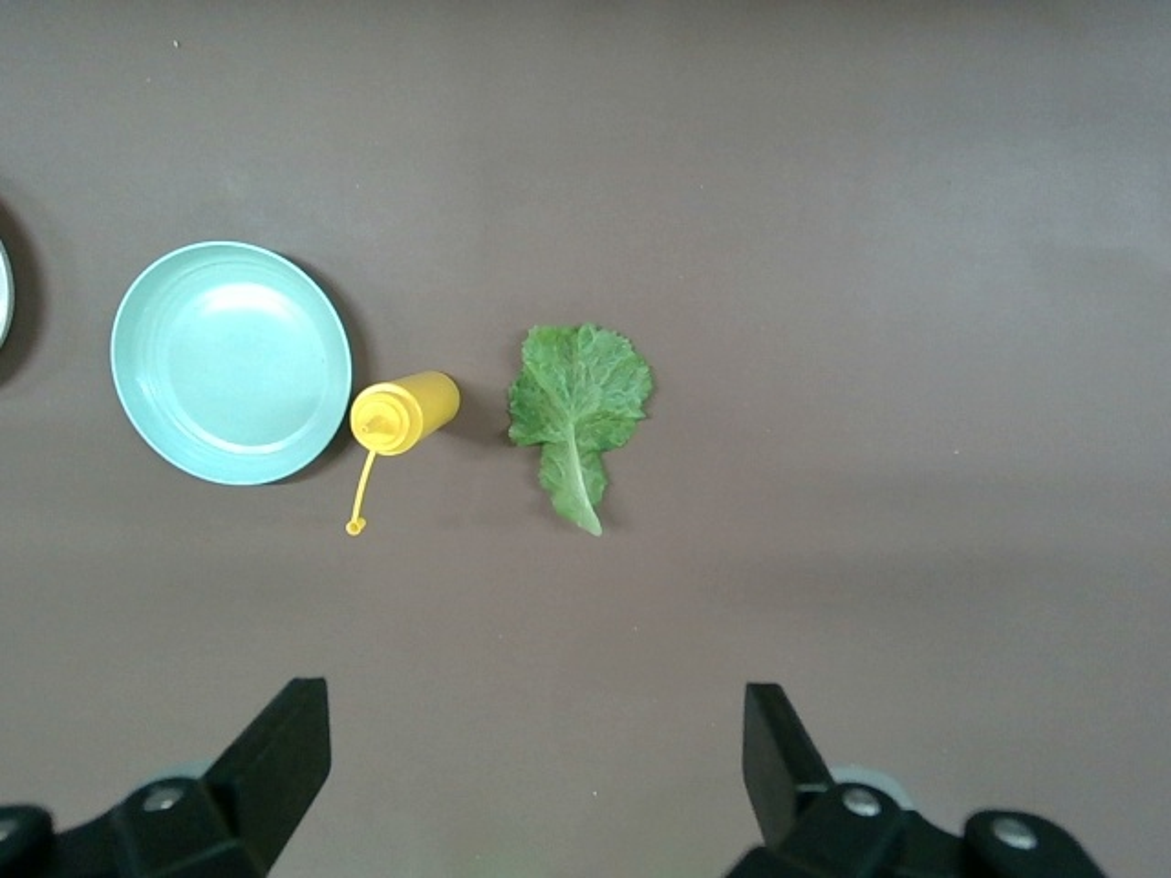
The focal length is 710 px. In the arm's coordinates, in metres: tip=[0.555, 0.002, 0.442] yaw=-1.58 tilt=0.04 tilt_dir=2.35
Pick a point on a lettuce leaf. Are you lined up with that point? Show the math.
Lettuce leaf: pixel (580, 406)
Going straight down, the gripper lands at: (587, 438)
Gap right in the picture ~ -0.005 m
Gap up in the picture ~ 0.027 m
Picture right, in the arm's axes = (cos(yaw), sin(yaw)) = (cos(-1.58), sin(-1.58)) = (-0.009, -1.000)
Picture up, in the arm's axes = (-sin(yaw), cos(yaw)) = (1.000, -0.009)
Move = gap right * picture right + gap up * picture up = -0.005 * (-0.009, -1.000) + 0.027 * (1.000, -0.009) = (0.027, 0.005) m
New position = tip + move = (0.555, 0.002) + (0.027, 0.005) = (0.582, 0.007) m
Length of the move = sqrt(0.027**2 + 0.005**2) = 0.027 m
Lined up (within 0.02 m)? 0.027 >= 0.02, so no
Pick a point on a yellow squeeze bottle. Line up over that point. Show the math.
Yellow squeeze bottle: pixel (407, 410)
Going straight down, the gripper lands at: (587, 438)
Gap right in the picture ~ -0.112 m
Gap up in the picture ~ 0.037 m
Picture right, in the arm's axes = (cos(yaw), sin(yaw)) = (cos(-1.58), sin(-1.58)) = (-0.009, -1.000)
Picture up, in the arm's axes = (-sin(yaw), cos(yaw)) = (1.000, -0.009)
Move = gap right * picture right + gap up * picture up = -0.112 * (-0.009, -1.000) + 0.037 * (1.000, -0.009) = (0.038, 0.112) m
New position = tip + move = (0.555, 0.002) + (0.038, 0.112) = (0.593, 0.114) m
Length of the move = sqrt(0.038**2 + 0.112**2) = 0.118 m
Lined up before moving (within 0.02 m)? 0.118 >= 0.02, so no
